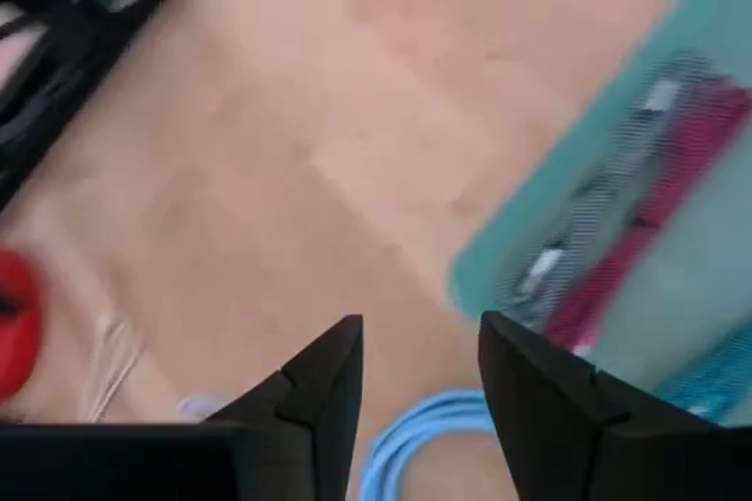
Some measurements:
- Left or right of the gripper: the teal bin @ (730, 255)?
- right
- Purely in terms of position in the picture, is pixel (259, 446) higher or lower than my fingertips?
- lower
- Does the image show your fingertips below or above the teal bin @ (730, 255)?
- below
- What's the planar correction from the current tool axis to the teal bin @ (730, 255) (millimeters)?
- right by 168 millimeters, down by 24 millimeters
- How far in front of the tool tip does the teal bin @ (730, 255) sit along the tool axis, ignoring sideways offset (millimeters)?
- 113 millimeters
